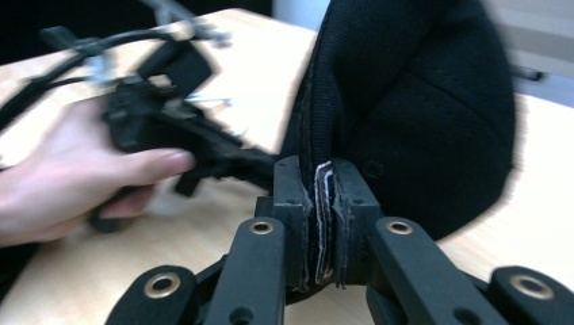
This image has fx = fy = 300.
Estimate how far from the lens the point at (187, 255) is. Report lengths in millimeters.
215 mm
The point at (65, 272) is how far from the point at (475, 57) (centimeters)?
26.3 cm
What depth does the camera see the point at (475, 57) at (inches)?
3.5 in
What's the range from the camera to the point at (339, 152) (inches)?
4.3 in
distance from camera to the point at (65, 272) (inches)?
8.0 in
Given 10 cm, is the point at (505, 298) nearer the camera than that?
yes
